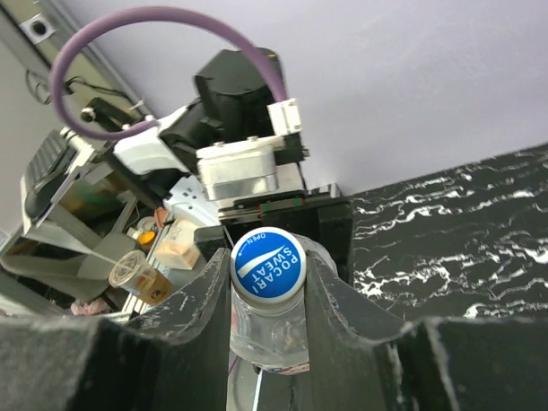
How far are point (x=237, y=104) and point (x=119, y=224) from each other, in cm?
265.3 centimetres
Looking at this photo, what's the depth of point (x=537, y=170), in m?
0.608 metres
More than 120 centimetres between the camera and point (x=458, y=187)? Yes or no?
no
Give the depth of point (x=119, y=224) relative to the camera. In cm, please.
263.8 centimetres
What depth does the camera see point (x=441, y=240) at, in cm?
60.6 centimetres
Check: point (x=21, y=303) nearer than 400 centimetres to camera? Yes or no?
yes
